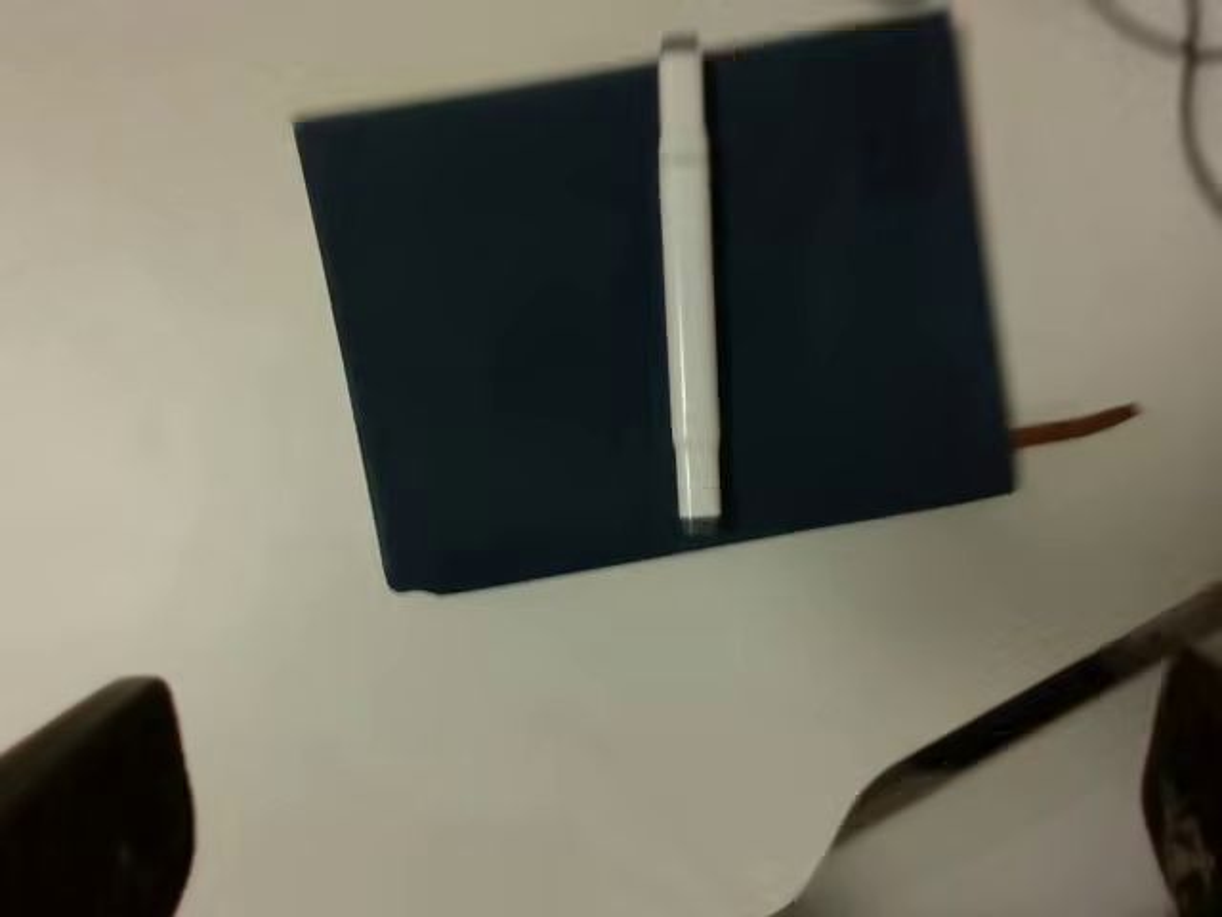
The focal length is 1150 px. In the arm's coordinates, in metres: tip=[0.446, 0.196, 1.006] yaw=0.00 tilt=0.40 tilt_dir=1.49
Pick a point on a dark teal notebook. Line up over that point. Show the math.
Dark teal notebook: at (489, 237)
Where the gripper would land: (601, 548)
Gap right in the image ≈ -0.036 m
Gap up in the image ≈ 0.102 m
Image right, in the arm's axes = (cos(yaw), sin(yaw)) = (cos(0.00), sin(0.00)) = (1.000, 0.000)
Image up, in the arm's axes = (-sin(yaw), cos(yaw)) = (0.000, 1.000)
Move = gap right * image right + gap up * image up = -0.036 * (1.000, 0.000) + 0.102 * (0.000, 1.000) = (-0.036, 0.102) m
Target = tip + move = (0.446, 0.196) + (-0.036, 0.102) = (0.410, 0.298) m
Length of the move = sqrt((-0.036)^2 + 0.102^2) = 0.108 m
Lined up already (within 0.02 m)? 0.108 >= 0.02, so no
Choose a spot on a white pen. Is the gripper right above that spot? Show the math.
White pen: at (680, 67)
Where the gripper would land: (601, 548)
Gap right in the image ≈ 0.026 m
Gap up in the image ≈ 0.155 m
Image right, in the arm's axes = (cos(yaw), sin(yaw)) = (cos(0.00), sin(0.00)) = (1.000, 0.000)
Image up, in the arm's axes = (-sin(yaw), cos(yaw)) = (0.000, 1.000)
Move = gap right * image right + gap up * image up = 0.026 * (1.000, 0.000) + 0.155 * (0.000, 1.000) = (0.026, 0.155) m
Target = tip + move = (0.446, 0.196) + (0.026, 0.155) = (0.472, 0.351) m
Length of the move = sqrt(0.026^2 + 0.155^2) = 0.157 m
Lined up (within 0.02 m)? 0.157 >= 0.02, so no
